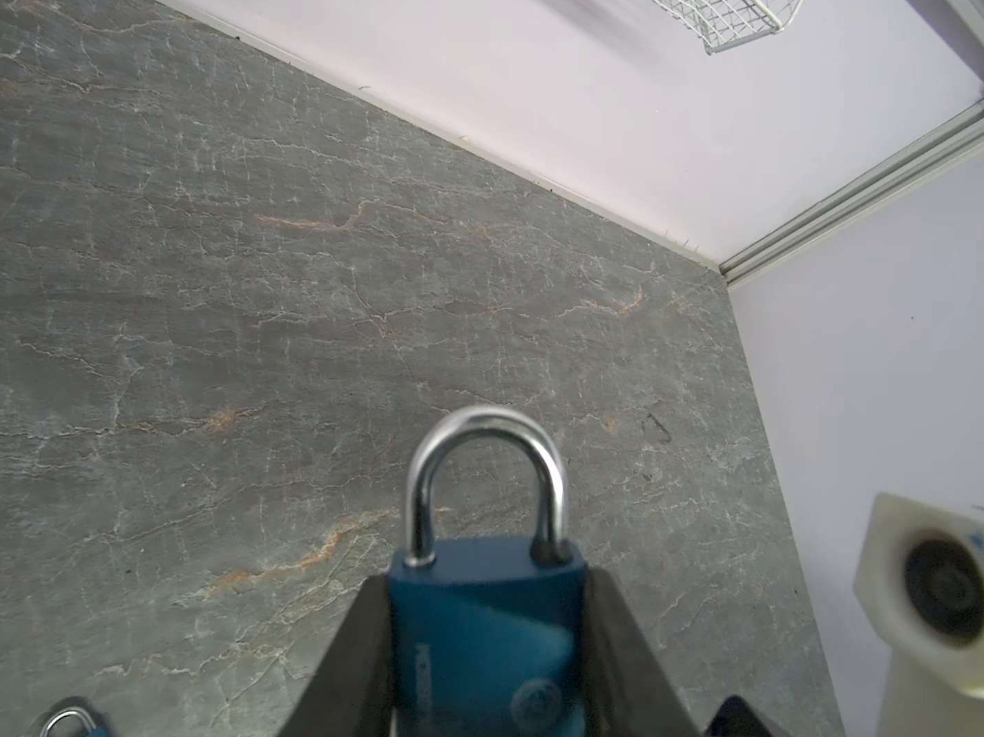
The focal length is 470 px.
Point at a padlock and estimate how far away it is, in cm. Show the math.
Location: (484, 596)
Endpoints: (389, 581), (583, 581)
Span in the image = 583 − 389 = 194 px
Actual span ≈ 3.6 cm
Distance from the camera = focal length × actual span / span in the image = 470 × 3.6 / 194 = 8.7 cm
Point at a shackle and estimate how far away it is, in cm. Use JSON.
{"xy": [479, 421], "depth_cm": 8.8}
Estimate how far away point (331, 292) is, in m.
0.41
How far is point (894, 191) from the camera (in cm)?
64.6
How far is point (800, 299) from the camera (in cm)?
71.4
